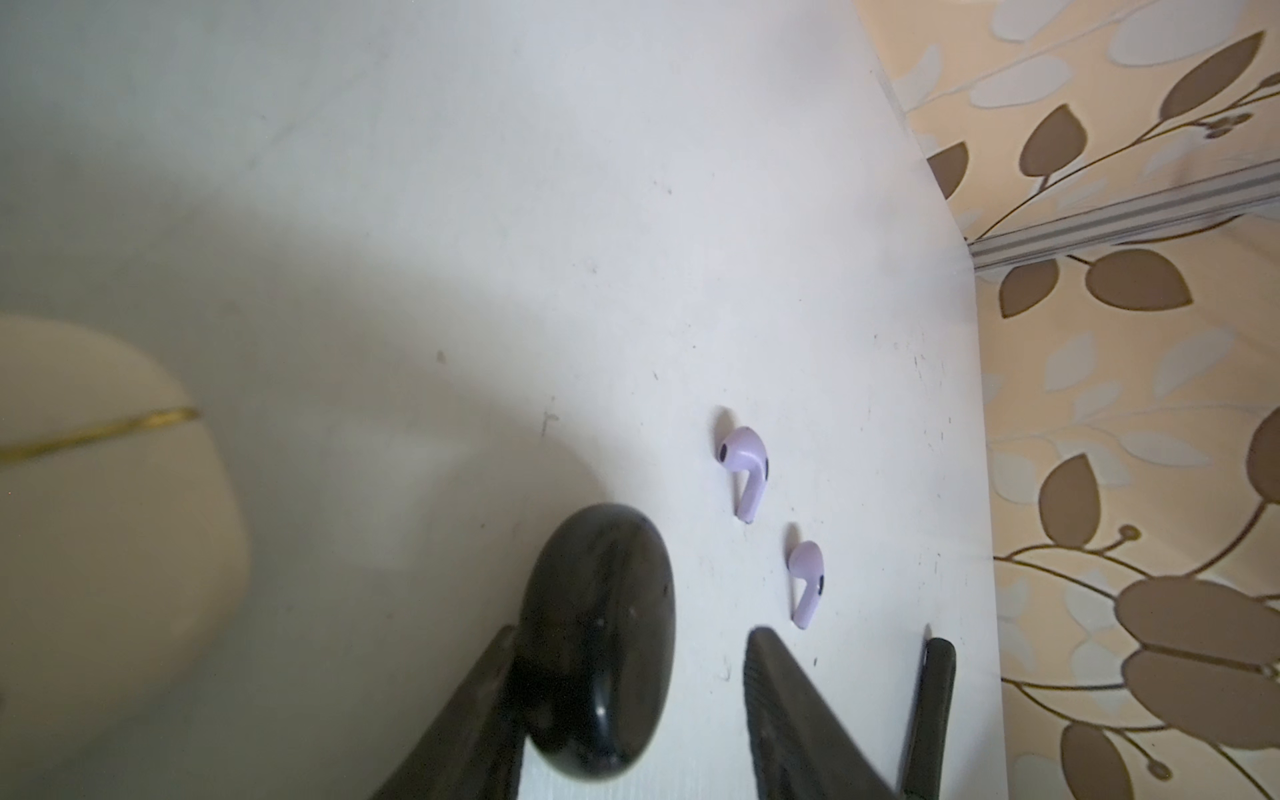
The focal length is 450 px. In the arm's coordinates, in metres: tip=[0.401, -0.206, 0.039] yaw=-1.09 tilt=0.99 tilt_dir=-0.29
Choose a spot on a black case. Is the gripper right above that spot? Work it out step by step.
Black case: at (596, 643)
Going straight down, the gripper lands at: (635, 658)
Gap right in the picture ≈ -0.016 m
Gap up in the picture ≈ 0.007 m
Picture right, in the arm's axes = (cos(yaw), sin(yaw)) = (cos(-1.09), sin(-1.09)) = (0.462, -0.887)
Picture up, in the arm's axes = (-sin(yaw), cos(yaw)) = (0.887, 0.462)
Move = gap right × picture right + gap up × picture up = -0.016 × (0.462, -0.887) + 0.007 × (0.887, 0.462) = (-0.001, 0.017) m
New position = tip + move = (0.401, -0.206) + (-0.001, 0.017) = (0.400, -0.189) m
Distance to move = √((-0.001)² + 0.017²) = 0.017 m
Lined up (within 0.02 m)? 0.017 < 0.02, so yes
